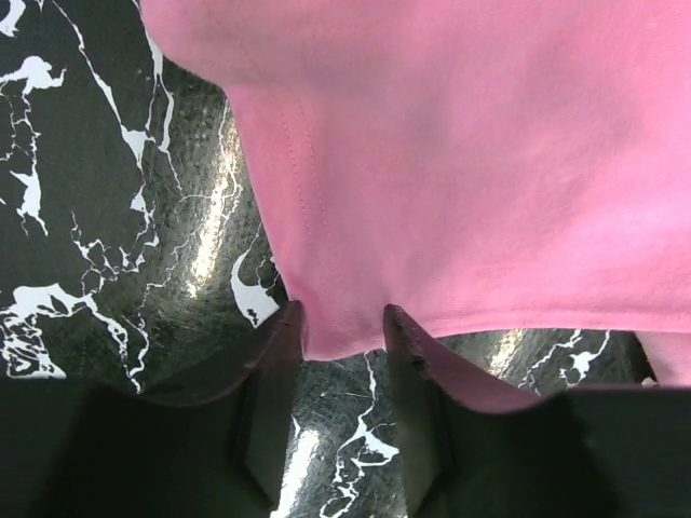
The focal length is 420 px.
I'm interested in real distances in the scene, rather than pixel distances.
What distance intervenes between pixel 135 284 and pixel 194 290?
22mm

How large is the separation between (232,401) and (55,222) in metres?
0.12

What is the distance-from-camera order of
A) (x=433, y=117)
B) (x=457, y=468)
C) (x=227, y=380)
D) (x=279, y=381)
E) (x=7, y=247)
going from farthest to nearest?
1. (x=7, y=247)
2. (x=433, y=117)
3. (x=279, y=381)
4. (x=227, y=380)
5. (x=457, y=468)

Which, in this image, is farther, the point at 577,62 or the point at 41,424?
the point at 577,62

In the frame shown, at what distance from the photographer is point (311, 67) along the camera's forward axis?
12.0cm

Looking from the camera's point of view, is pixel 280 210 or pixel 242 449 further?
pixel 280 210

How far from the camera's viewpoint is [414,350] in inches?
3.99

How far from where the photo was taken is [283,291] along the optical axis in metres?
0.15

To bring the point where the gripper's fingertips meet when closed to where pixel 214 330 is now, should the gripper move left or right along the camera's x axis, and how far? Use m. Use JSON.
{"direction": "left", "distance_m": 0.048}

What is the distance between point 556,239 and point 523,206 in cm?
1.6

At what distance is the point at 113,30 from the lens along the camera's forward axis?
4.92 inches

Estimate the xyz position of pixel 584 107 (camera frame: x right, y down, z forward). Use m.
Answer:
(0.068, -0.045, 0.120)

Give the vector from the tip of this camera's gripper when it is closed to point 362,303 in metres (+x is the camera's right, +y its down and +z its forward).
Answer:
(0.007, -0.005, 0.001)

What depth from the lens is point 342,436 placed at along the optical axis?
17.5cm

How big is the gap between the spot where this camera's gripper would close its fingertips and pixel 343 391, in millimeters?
37

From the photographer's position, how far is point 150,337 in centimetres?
15.9

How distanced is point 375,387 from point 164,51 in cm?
13.8

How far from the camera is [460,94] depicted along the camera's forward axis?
0.395ft

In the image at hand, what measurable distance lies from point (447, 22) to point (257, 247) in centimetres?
9.1

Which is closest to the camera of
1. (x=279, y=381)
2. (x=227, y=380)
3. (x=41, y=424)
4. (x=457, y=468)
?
(x=41, y=424)

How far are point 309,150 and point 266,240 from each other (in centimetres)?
3.5

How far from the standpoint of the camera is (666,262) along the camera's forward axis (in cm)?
13.3

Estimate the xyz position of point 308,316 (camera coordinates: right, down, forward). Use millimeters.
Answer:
(-14, 19, 152)

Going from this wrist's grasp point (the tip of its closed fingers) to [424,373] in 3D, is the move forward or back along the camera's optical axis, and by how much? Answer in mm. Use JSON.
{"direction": "back", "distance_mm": 63}

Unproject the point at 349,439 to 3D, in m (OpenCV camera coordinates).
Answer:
(0.001, 0.074, 0.176)

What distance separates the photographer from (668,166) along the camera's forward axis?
123 millimetres
